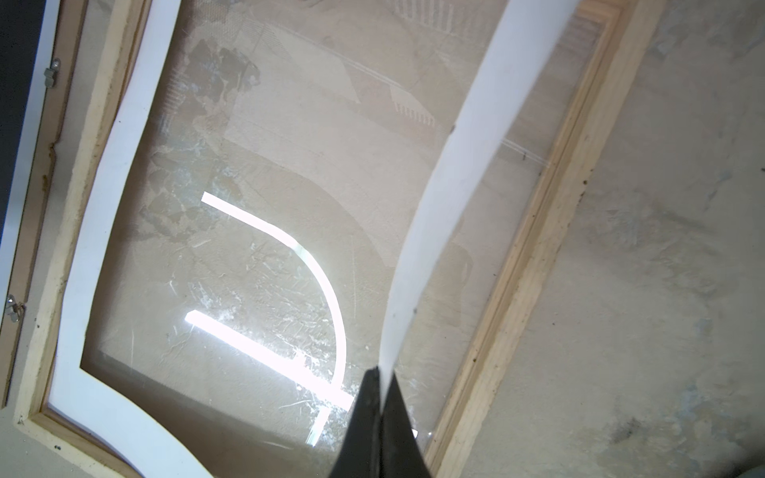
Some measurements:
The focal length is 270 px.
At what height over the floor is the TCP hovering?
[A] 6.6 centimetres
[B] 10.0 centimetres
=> B
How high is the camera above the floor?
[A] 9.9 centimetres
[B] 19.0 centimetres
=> B
